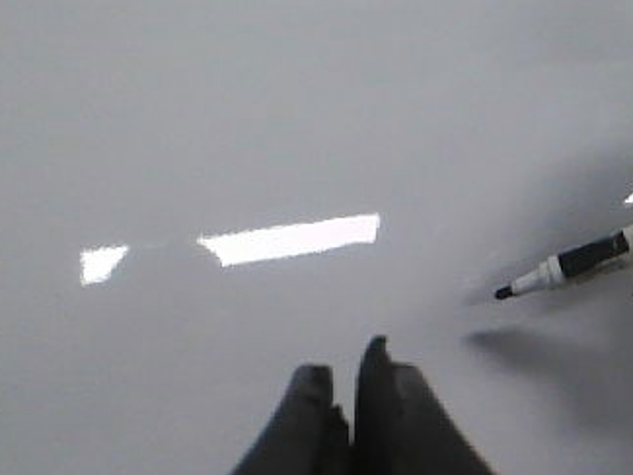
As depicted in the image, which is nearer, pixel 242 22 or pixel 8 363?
pixel 8 363

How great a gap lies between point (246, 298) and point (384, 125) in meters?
0.098

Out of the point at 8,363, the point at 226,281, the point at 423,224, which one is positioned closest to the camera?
the point at 8,363

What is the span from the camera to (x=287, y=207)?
0.404 metres

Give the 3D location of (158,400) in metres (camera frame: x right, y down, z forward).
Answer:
(-0.062, 0.064, 0.382)

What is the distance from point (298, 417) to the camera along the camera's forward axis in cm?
11.1

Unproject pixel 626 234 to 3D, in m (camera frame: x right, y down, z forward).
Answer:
(0.122, -0.001, 0.373)

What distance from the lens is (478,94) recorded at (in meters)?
0.433

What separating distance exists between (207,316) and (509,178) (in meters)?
0.151

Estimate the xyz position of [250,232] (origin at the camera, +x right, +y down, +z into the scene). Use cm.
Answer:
(-2.7, -0.2, 39.8)

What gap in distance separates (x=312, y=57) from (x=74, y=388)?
0.550 ft

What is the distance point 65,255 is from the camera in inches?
14.84

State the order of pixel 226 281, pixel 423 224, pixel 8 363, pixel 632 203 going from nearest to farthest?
pixel 8 363
pixel 226 281
pixel 423 224
pixel 632 203

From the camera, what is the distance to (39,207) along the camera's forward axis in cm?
37.6

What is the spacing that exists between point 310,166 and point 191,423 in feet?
0.383

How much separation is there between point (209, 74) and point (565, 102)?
0.553 ft

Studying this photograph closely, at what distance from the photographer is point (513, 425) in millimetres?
423

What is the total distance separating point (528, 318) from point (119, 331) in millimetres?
180

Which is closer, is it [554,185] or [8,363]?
[8,363]

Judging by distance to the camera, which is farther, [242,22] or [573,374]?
[573,374]

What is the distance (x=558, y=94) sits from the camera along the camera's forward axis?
44.4 cm

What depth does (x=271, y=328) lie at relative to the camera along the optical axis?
39.7 cm

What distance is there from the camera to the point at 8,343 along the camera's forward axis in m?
0.368
